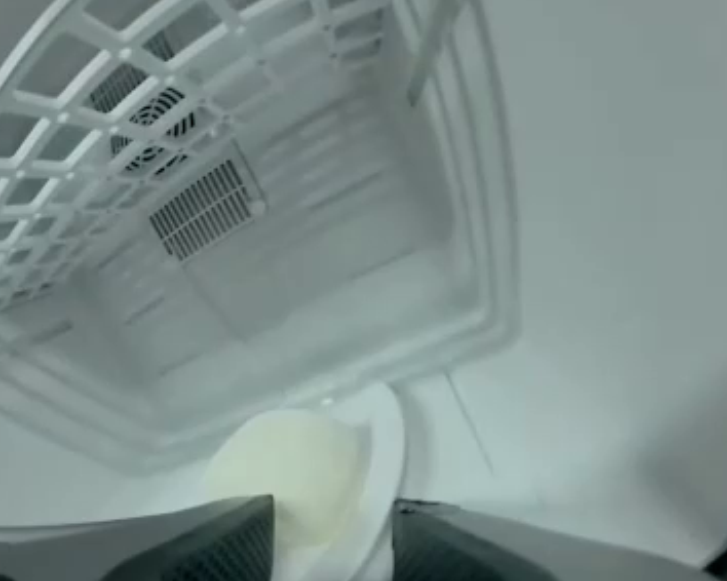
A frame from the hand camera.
Measured from the camera, the spot at pixel x=101, y=302 is 236 mm away.
Relative to the camera, the spot at pixel x=553, y=415 sits at a depth of 126 mm.
The distance of the spot at pixel x=179, y=446 from the spot at pixel x=520, y=313 is about 308 mm.
The camera's distance to the spot at pixel x=245, y=155 comes out to 213 mm.
In terms of distance to the camera, between the spot at pixel x=189, y=235 and the spot at pixel x=520, y=313 the larger belongs to the spot at pixel x=189, y=235.
The 3D distance between the spot at pixel x=553, y=415 and the spot at pixel x=245, y=155 comes to 248 mm.
Out of the spot at pixel x=192, y=89 and the spot at pixel x=179, y=446, closest to the camera is the spot at pixel x=192, y=89.
